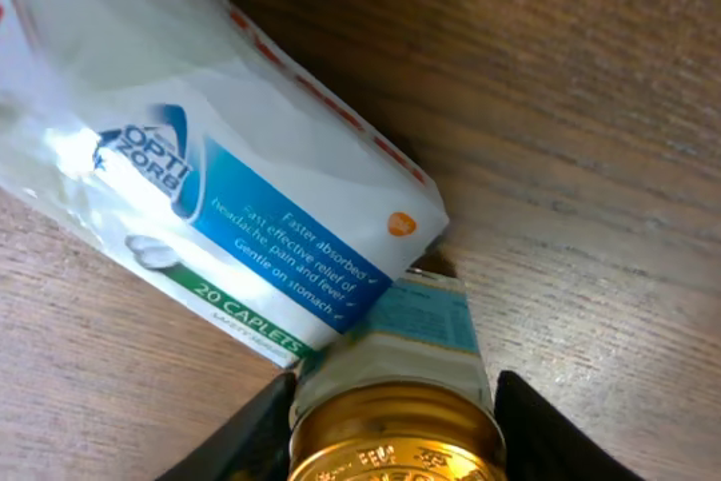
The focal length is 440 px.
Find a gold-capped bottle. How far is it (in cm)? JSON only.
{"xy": [394, 428], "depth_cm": 6.8}
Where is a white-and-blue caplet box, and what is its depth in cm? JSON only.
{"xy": [200, 174], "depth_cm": 6.9}
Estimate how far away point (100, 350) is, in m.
0.123
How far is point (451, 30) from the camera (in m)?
0.087
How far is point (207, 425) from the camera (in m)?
0.137
